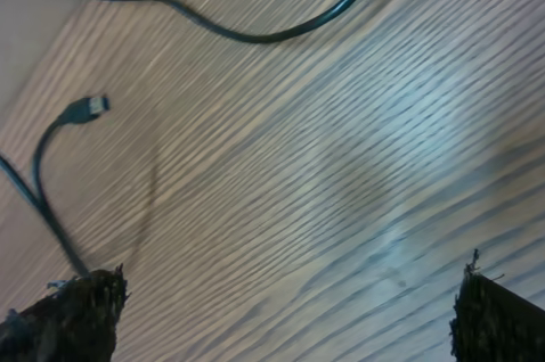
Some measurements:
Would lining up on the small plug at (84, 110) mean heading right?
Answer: no
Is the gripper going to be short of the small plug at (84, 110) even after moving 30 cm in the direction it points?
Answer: no
